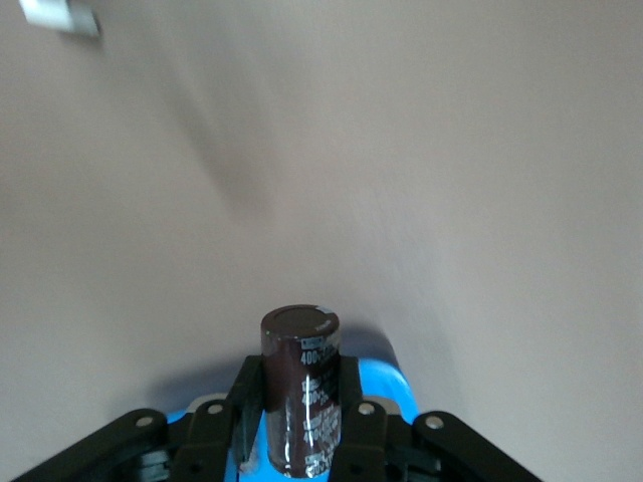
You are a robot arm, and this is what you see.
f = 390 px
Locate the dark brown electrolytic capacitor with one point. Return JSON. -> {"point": [298, 397]}
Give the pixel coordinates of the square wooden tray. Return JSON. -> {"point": null}
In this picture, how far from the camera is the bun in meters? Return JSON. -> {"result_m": null}
